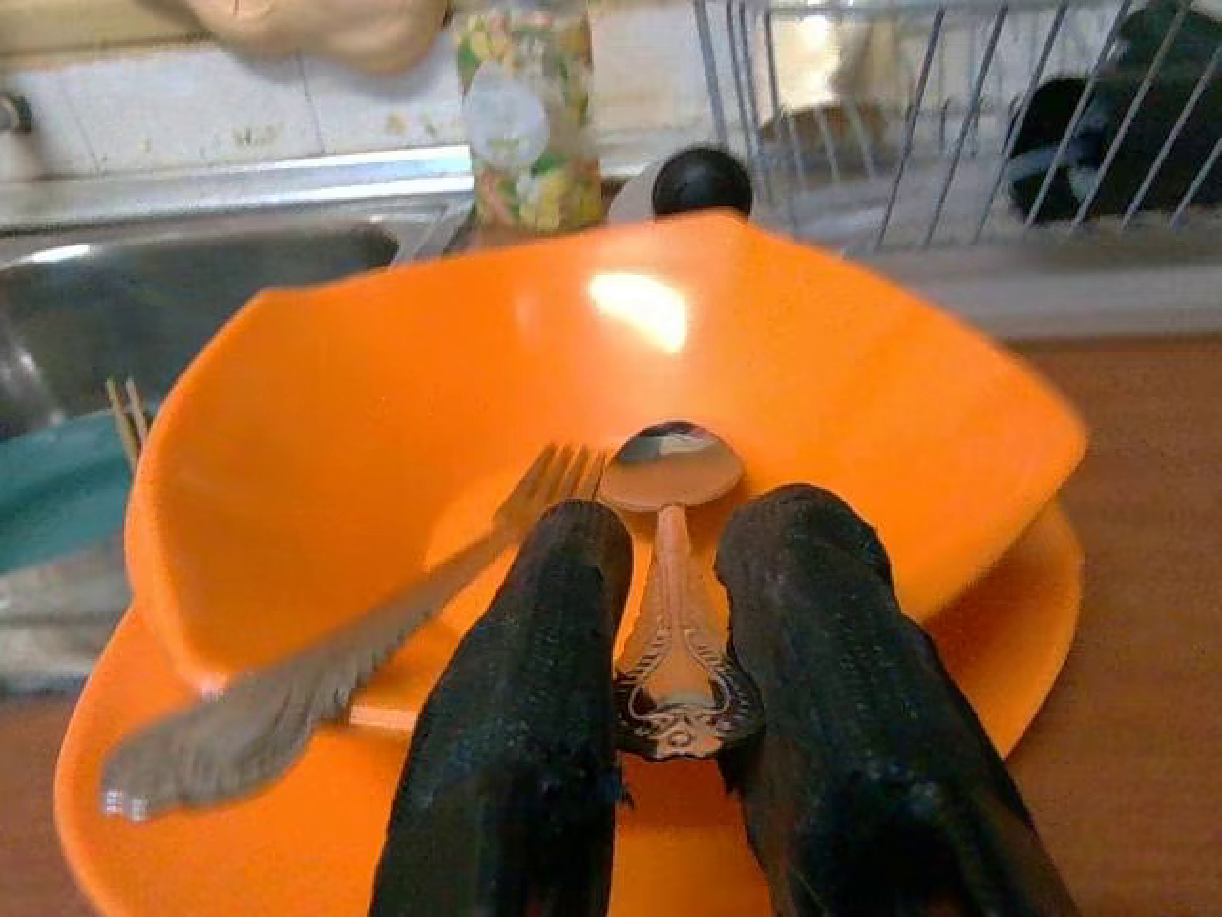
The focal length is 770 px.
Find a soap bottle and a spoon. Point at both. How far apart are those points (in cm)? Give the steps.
Soap bottle: at (524, 48), depth ≈ 43.2 cm
Spoon: at (684, 702), depth ≈ 8.0 cm
Gap in the image plane ≈ 26.0 cm
Depth gap = 43.2 − 8.0 = 35.2 cm
Distance = √(gap in the image plane² + depth gap²) = √(26.0² + 35.2²) = 43.8 cm
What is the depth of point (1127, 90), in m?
0.316
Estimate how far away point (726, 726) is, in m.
0.076
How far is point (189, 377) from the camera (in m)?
0.196
